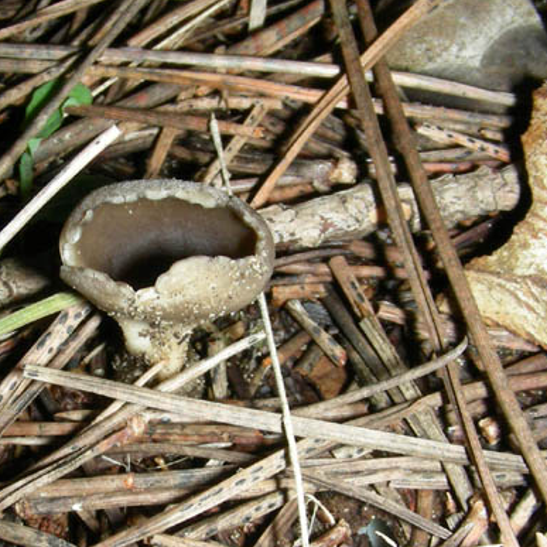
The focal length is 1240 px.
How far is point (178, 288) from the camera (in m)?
0.183
